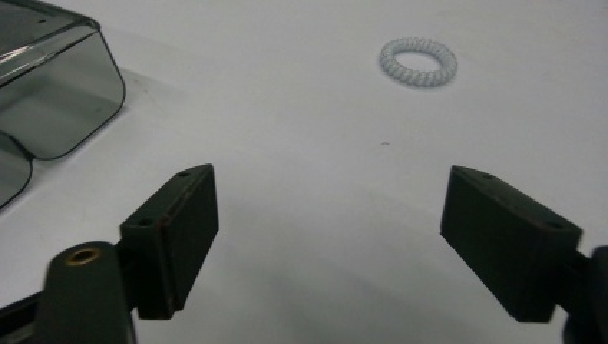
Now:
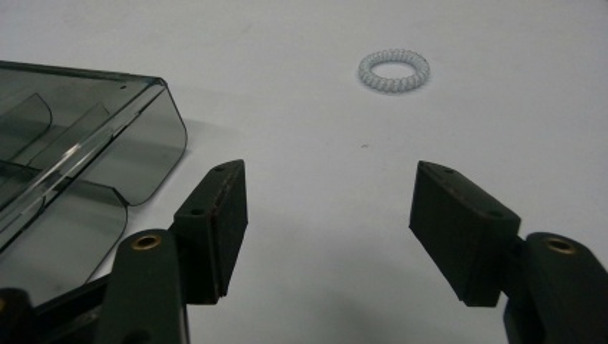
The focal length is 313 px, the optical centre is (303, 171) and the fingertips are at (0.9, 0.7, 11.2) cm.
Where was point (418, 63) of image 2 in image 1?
[444, 57]
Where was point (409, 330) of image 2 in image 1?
out of view
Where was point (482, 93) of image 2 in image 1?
[511, 99]
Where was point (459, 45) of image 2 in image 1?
[487, 43]
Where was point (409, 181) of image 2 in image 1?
[438, 184]
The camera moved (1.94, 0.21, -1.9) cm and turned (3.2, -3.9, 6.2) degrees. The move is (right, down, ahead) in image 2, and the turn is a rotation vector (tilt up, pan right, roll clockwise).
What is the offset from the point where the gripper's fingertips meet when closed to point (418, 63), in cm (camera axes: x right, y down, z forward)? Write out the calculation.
Same point in image 1: (444, 57)
Lens distortion: small
With the camera's turn undone = (444, 57) rotated by (-3.2, 3.9, -6.2) degrees = (455, 57)
Disparity in x = 455 - 418 = 37 px
Pixels from centre = 455 - 303 = 152 px
Depth = (focal length * move right - pixels from centre * move ahead) / disparity = (313 * 1.94 - 152 * (-1.9)) / 37 = (607.22 - (-288.8)) / 37 = 896.02 / 37 = 24.2 cm
Right of the camera = (x - centre x) * depth / focal length = (418 - 303) * 24.2 / 313 = 8.9 cm
Down from the camera = (y - centre y) * depth / focal length = (63 - 171) * 24.2 / 313 = -8.4 cm
From the fingertips = (right, down, depth) - fingertips = (8.9, -8.4, 24.2) - (0.9, 0.7, 11.2) = (8.0, -9.1, 13.0) cm
Between the fingers? no
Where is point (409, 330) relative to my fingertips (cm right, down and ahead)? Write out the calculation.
Same point in image 1: out of view, so can't triangulate
Depth ~ 12.0 cm
Right of the camera = (x - centre x) * depth / focal length = (409 - 303) * 12.0 / 313 = 4.1 cm
Down from the camera = (y - centre y) * depth / focal length = (330 - 171) * 12.0 / 313 = 6.1 cm
From the fingertips = (right, down, depth) - fingertips = (4.1, 6.1, 12.0) - (0.9, 0.7, 11.2) = (3.2, 5.4, 0.8) cm
Between the fingers? no
